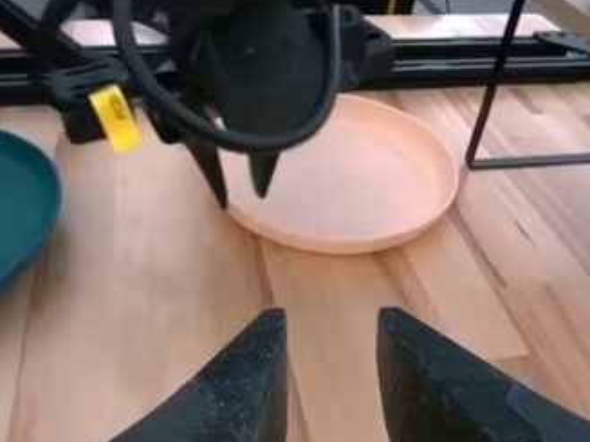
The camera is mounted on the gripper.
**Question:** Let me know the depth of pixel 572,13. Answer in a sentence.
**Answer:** It's about 13.1 inches away.

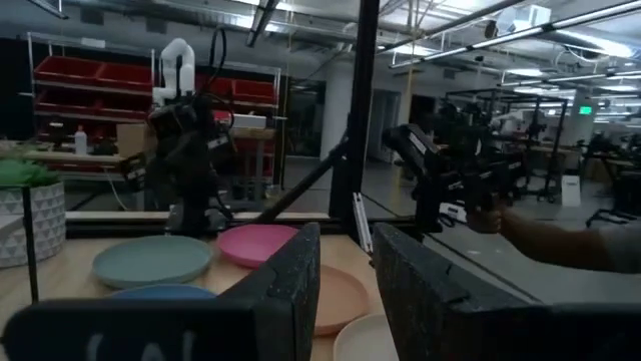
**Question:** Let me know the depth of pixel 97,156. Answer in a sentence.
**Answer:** It's about 92.5 inches away.

